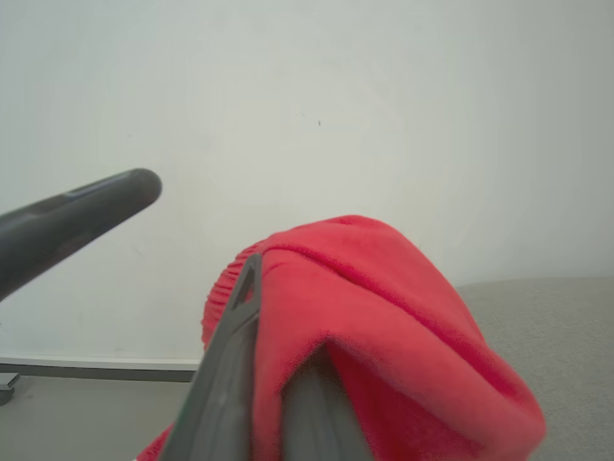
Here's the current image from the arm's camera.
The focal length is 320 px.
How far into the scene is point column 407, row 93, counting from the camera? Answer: I'd say 51.8 centimetres.
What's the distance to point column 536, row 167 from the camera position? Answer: 53.9 centimetres from the camera.
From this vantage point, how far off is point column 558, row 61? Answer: It's about 49.0 centimetres away.
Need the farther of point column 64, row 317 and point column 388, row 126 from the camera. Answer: I'd go with point column 64, row 317.
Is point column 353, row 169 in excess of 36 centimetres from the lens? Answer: yes
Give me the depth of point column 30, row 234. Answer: Its depth is about 7.6 centimetres.
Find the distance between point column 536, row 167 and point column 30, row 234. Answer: 65.0 centimetres or so.
